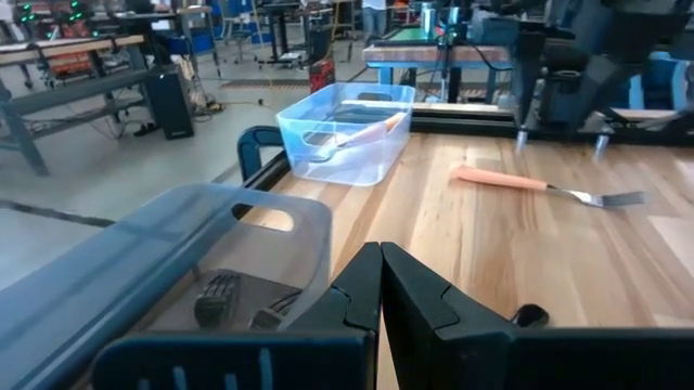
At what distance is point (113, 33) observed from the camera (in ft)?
11.43

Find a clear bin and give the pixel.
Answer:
[347, 137]

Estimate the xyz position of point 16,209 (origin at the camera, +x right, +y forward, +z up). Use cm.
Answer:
(-220.1, 230.0, -7.6)

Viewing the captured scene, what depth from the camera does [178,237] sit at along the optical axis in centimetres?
28.9

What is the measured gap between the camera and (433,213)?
377 millimetres

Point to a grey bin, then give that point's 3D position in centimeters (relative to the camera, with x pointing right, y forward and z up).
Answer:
(163, 249), at (-14.9, 27.9, -4.1)

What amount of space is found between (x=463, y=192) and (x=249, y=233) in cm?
24.6

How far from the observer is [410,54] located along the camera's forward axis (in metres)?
1.52

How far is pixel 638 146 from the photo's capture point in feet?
1.63

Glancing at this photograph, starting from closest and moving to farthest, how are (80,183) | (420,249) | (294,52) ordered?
(420,249), (80,183), (294,52)

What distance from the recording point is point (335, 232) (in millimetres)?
356

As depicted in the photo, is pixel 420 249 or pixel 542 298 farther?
pixel 420 249

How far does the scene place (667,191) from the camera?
390 mm

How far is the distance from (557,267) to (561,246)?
3.3 cm

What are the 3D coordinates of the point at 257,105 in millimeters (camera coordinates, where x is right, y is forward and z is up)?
(-1069, 4082, 1078)

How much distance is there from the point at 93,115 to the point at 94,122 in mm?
398

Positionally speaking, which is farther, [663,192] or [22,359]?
[663,192]

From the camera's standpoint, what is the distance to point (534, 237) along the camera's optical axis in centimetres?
33.2

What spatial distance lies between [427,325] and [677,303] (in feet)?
0.99
